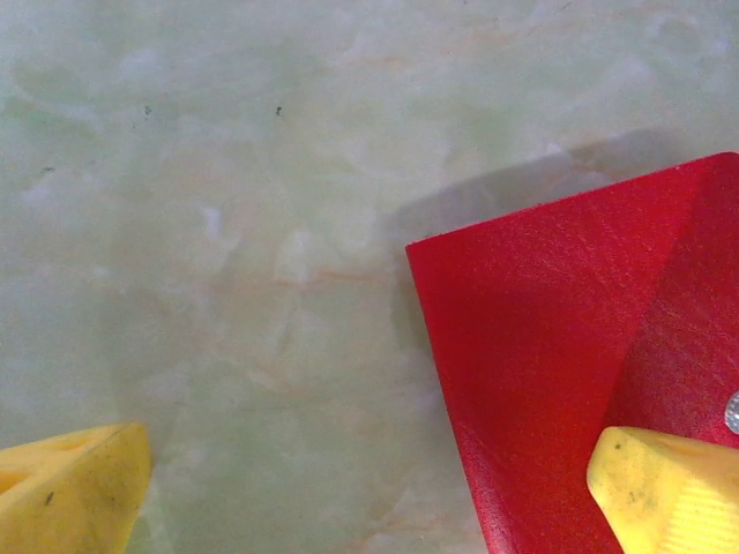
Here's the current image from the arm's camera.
From this vantage point, how far off is the surface at (685, 456)?
A) 144 mm B) 573 mm C) 287 mm D) 72 mm
-> D
Give me the depth of the surface at (349, 307).
A) 63 mm B) 101 mm C) 265 mm D) 164 mm
-> B
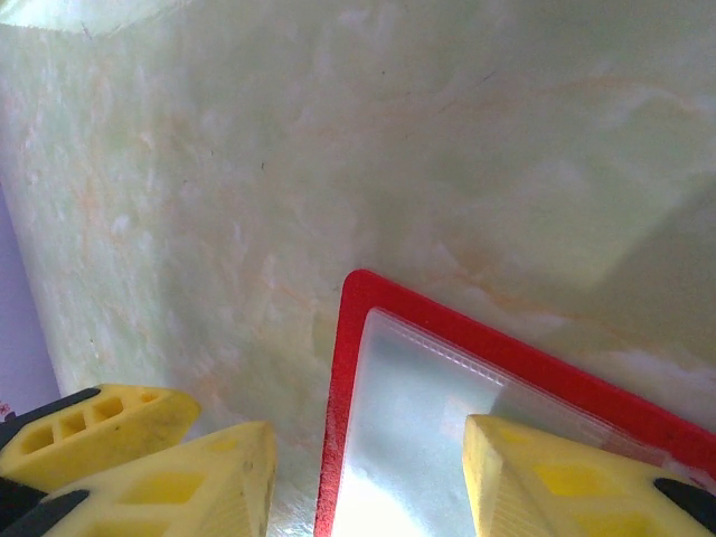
From this vantage point, how far off is the surface at (679, 461)?
A) 133 mm B) 39 mm C) 72 mm D) 21 mm
-> C
Give me the depth of the surface at (632, 490).
A) 61 mm B) 374 mm C) 112 mm D) 205 mm
-> A
